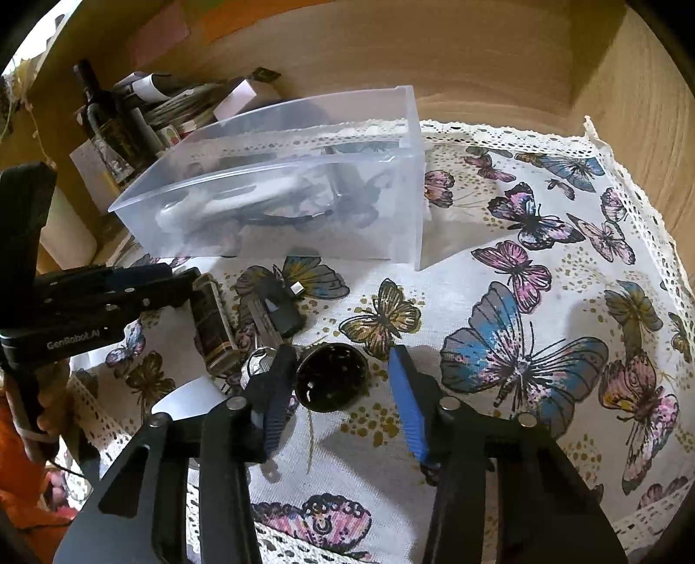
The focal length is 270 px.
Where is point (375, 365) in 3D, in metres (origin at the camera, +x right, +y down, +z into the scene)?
(0.016, 0.037, 0.125)

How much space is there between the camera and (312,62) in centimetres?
27.2

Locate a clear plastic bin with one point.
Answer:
(304,208)

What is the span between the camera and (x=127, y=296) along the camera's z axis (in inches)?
4.60

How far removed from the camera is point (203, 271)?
0.19 metres

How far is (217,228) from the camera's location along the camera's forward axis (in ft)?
0.55

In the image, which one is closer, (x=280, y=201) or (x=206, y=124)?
(x=280, y=201)

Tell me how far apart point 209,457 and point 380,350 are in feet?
0.31

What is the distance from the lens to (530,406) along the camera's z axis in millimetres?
91

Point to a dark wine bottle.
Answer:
(109, 126)

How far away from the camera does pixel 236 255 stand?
0.19m

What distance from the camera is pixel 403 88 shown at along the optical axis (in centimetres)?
18.8

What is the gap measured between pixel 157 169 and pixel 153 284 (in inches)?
6.13

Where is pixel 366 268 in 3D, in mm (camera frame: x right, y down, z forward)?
(16, -12, 163)

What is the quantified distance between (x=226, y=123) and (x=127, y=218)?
15.8 centimetres

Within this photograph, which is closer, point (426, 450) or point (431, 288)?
point (426, 450)

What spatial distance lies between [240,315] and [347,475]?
0.11 metres

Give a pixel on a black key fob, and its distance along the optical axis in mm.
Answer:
(282, 308), 151 mm

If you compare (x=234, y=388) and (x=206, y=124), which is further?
(x=206, y=124)

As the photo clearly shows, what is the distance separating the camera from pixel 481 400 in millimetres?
102

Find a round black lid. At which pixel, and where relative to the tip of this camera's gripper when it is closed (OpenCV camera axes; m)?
(332, 378), offset (-0.005, 0.002, -0.019)
